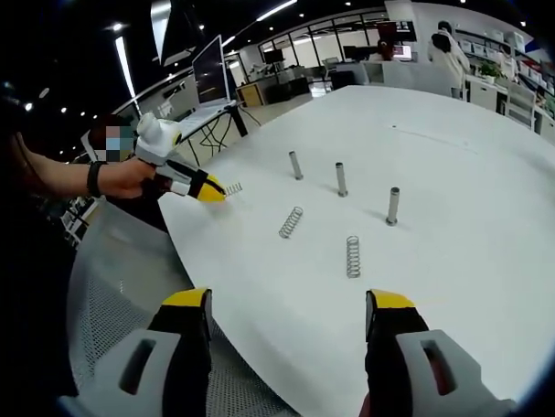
3D dist the spot at pixel (195, 114) to the spot at pixel (379, 230) = 77.2 cm.
the spot at pixel (373, 168) z-depth = 33.1 cm.
distance camera to the spot at pixel (195, 114) = 67.7 cm.
